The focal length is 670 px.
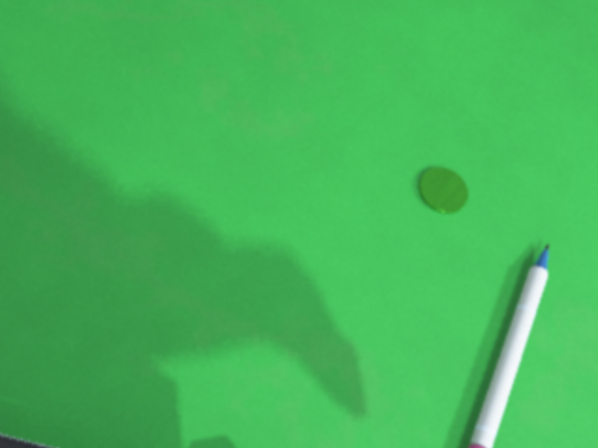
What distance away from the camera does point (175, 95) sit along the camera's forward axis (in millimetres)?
278

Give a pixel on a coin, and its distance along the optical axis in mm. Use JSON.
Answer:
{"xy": [442, 191], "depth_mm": 278}

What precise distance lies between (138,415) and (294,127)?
0.128 meters

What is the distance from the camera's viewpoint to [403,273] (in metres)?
0.259

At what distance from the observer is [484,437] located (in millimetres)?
228

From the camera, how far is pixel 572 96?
319mm

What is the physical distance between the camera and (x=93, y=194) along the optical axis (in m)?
0.252

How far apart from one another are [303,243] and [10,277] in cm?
10.0

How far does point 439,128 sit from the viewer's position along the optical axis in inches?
11.60

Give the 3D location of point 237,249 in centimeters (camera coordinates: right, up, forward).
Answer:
(-2.2, -1.0, 25.2)

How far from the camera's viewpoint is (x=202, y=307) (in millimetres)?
240

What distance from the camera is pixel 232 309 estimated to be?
0.792ft

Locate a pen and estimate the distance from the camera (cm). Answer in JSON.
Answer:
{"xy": [506, 369], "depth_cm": 24.1}

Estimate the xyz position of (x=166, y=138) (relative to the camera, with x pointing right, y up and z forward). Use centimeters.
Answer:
(-5.0, 3.3, 26.8)
